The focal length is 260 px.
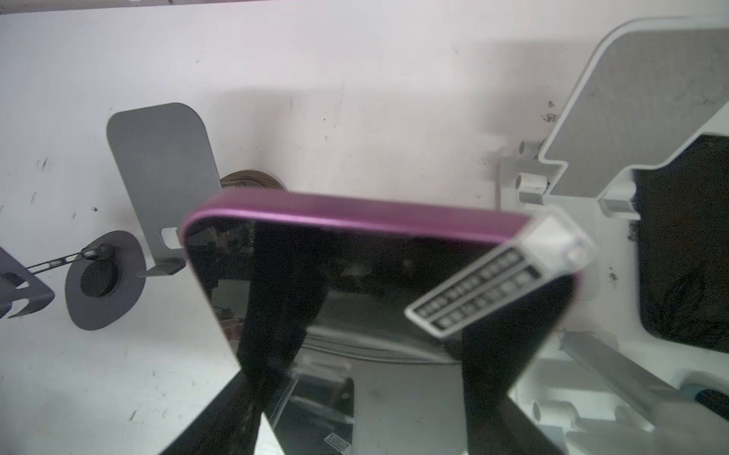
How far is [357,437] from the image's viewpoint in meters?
0.090

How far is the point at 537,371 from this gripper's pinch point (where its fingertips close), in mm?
158

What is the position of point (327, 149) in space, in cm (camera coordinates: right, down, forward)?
(-3.4, -6.6, 24.6)

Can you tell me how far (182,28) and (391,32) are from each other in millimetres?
257

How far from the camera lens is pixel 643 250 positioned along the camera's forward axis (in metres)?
0.187

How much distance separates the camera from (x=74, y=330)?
23.5 cm

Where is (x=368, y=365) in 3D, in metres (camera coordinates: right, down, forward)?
(0.001, 0.033, 0.064)

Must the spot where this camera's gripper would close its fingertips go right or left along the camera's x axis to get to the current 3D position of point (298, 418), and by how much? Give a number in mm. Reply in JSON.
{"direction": "left", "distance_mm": 21}

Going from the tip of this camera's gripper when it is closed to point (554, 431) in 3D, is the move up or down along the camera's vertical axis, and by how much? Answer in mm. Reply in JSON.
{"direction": "down", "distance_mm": 61}

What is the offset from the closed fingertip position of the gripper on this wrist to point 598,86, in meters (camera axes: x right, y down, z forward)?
(0.108, -0.109, 0.022)

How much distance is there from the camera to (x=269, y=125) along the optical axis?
0.858ft

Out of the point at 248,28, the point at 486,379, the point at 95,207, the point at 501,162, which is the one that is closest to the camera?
the point at 486,379

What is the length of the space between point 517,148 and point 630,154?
3.42 inches

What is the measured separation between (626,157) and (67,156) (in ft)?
1.647

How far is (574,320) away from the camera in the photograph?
18.6 centimetres

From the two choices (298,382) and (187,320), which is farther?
(187,320)

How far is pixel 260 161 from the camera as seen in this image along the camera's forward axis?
0.828 feet

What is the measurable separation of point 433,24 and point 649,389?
1.011ft

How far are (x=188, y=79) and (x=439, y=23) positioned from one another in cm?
28.2

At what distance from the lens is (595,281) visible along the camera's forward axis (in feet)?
0.618

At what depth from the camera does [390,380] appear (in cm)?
6.6

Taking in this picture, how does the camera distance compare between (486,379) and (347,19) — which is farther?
(347,19)

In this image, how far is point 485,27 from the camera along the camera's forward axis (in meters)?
0.256

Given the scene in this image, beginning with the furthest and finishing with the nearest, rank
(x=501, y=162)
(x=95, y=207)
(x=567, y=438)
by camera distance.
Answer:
(x=95, y=207) → (x=501, y=162) → (x=567, y=438)

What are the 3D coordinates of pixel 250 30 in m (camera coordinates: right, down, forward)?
(-0.132, -0.211, 0.297)

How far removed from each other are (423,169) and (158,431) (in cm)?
29.6

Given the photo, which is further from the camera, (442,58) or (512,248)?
(442,58)
